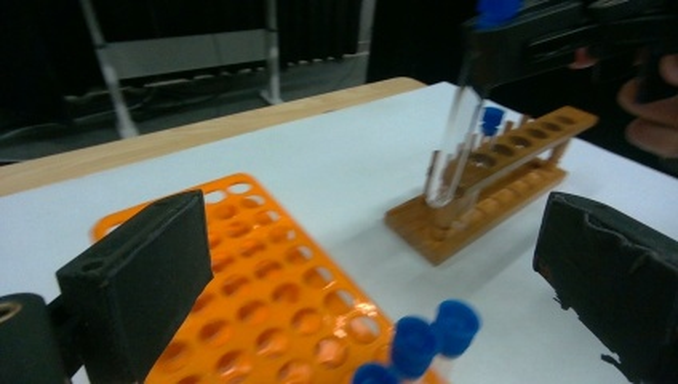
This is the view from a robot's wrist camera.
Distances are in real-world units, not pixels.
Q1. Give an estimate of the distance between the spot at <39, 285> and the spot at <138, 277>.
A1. I'd say 274 millimeters.

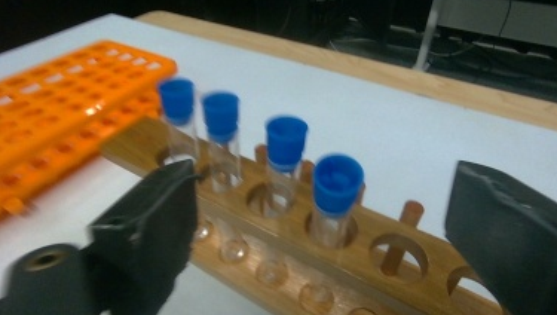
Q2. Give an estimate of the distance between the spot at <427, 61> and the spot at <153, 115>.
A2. I'd say 1662 millimeters.

